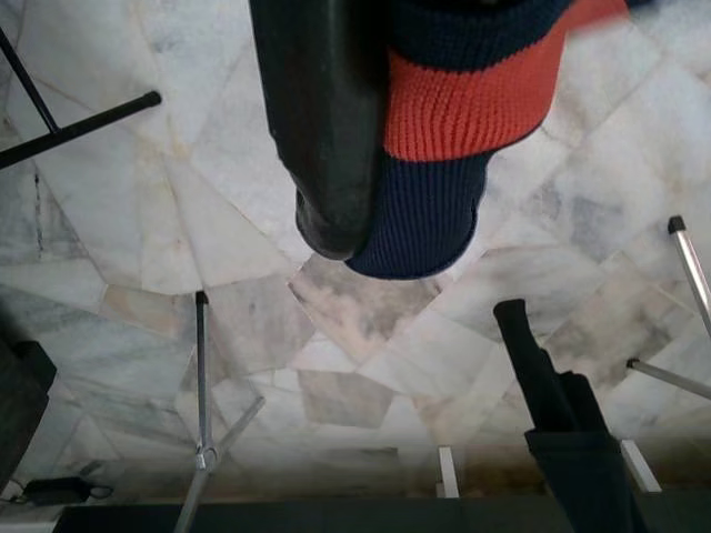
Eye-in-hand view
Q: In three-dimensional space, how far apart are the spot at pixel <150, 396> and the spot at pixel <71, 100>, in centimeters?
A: 81.2
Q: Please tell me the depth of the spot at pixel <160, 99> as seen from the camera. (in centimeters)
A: 74.7
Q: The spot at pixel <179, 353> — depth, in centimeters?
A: 112.9
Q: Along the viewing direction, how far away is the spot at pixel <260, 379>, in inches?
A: 47.0
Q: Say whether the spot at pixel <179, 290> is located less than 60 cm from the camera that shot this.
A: No.
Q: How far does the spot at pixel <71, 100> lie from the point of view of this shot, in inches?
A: 29.7
